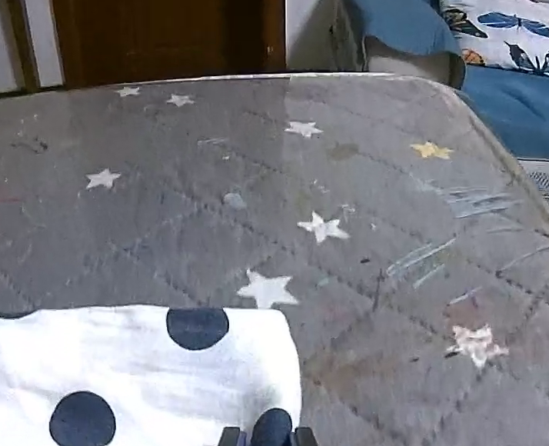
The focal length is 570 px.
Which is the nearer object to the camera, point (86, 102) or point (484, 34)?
point (86, 102)

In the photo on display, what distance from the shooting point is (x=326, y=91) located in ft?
1.469

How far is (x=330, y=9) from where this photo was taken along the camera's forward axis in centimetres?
201.0

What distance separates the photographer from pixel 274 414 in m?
0.146

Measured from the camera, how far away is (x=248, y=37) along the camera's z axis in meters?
2.275

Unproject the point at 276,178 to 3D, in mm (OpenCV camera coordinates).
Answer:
(1, -26, 326)

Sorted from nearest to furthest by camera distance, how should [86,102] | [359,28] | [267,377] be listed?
[267,377], [86,102], [359,28]

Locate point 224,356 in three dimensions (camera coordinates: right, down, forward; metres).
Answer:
(-0.015, 0.038, 0.161)

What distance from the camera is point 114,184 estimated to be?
327 millimetres

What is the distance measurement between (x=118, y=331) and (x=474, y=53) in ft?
5.395

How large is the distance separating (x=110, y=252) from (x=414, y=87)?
0.991 feet

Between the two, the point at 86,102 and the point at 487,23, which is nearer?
the point at 86,102

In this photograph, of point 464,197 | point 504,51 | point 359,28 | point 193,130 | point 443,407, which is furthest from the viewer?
point 504,51

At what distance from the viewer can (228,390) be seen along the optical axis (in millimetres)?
153

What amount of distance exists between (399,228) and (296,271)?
0.062m

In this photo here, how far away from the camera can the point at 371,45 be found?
1.223m

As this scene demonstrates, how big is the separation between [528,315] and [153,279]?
0.166m

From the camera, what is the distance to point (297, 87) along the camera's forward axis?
1.502 feet

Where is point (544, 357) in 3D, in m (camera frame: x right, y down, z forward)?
(0.107, 0.050, 0.204)

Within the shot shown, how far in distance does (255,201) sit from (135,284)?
0.086 metres

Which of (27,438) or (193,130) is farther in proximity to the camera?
(193,130)

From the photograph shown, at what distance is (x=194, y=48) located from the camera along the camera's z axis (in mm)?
2302

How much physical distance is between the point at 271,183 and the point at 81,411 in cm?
19.8
